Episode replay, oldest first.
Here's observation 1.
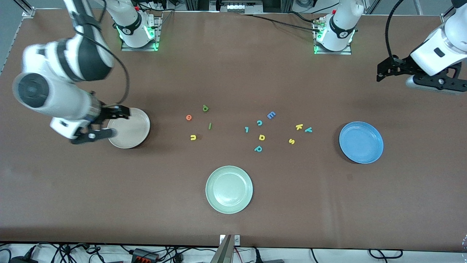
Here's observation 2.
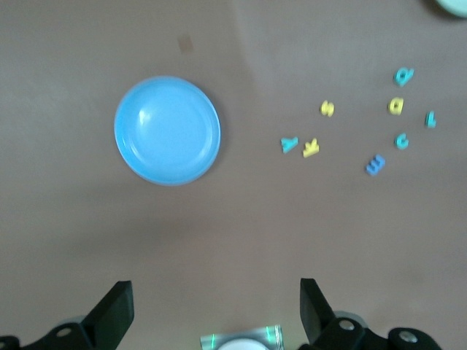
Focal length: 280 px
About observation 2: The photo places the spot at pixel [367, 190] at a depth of 0.59 m.
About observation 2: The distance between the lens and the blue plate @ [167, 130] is 0.55 m.
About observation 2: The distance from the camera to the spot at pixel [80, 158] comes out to 0.56 m.
